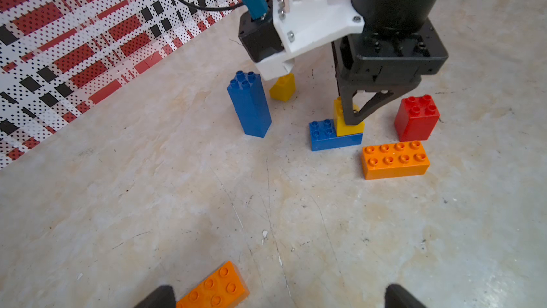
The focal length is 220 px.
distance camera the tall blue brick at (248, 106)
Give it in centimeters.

27.8 cm

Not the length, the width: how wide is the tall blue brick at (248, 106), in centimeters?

4.3 cm

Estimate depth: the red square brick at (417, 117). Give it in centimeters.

24.2 cm

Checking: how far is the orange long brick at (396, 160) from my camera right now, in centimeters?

23.8 cm

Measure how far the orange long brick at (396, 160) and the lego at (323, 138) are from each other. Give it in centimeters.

8.4 cm

